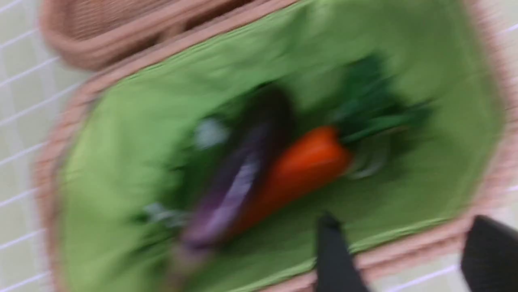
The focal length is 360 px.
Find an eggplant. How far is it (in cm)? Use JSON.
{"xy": [260, 137], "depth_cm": 25.1}
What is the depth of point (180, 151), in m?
0.28
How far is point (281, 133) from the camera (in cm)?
25.6
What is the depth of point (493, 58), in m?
0.18
